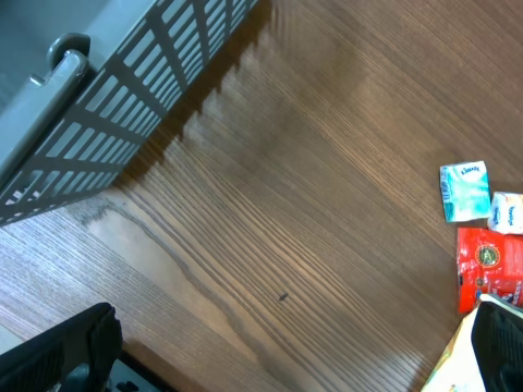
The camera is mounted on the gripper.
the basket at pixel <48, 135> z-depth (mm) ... 190
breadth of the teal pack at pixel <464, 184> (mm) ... 56
